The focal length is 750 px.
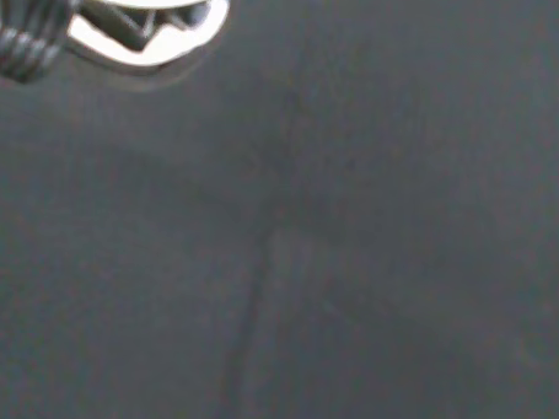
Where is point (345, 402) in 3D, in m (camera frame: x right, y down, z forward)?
(0.032, 0.094, 0.363)

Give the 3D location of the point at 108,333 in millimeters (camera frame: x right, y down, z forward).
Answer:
(-69, 50, 302)

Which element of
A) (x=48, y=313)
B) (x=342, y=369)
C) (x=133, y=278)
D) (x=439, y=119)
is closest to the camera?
(x=48, y=313)

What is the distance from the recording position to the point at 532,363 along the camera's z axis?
1.492 feet

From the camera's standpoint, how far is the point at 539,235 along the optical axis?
1.619 ft

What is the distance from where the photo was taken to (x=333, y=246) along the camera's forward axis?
0.39 meters

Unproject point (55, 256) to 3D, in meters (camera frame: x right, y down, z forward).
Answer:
(-0.088, 0.019, 0.298)

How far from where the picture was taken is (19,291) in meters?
0.29

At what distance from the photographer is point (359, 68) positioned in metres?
0.43

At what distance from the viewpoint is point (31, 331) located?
0.28 m

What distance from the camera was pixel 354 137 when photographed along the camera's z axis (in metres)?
0.41

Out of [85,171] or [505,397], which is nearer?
[85,171]

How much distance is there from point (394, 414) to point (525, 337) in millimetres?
122

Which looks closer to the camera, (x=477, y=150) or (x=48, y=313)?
(x=48, y=313)

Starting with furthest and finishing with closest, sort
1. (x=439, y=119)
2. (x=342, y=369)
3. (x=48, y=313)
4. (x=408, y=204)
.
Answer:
(x=439, y=119) → (x=408, y=204) → (x=342, y=369) → (x=48, y=313)

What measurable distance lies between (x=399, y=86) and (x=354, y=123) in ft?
0.16

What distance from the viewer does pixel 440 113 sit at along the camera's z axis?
1.524ft

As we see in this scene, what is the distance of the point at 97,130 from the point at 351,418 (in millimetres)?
181

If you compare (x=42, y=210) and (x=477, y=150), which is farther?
(x=477, y=150)

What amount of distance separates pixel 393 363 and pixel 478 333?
72 millimetres

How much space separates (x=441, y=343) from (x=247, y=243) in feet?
0.44

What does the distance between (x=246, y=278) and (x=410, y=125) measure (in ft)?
0.52

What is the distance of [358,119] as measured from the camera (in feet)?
1.38
